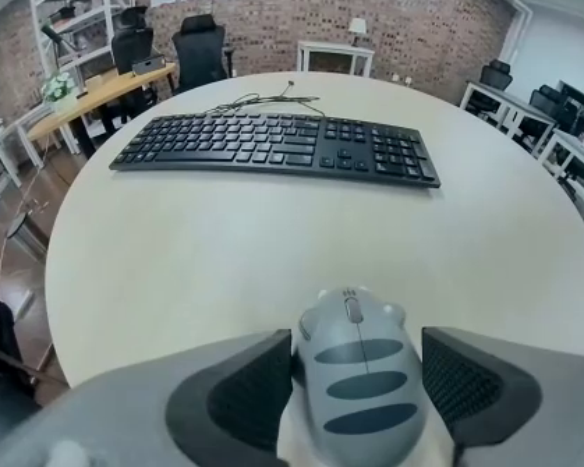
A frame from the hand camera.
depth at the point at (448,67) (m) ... 2.18
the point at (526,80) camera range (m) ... 1.52
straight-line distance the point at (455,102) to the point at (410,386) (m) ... 4.57
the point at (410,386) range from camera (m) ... 0.07
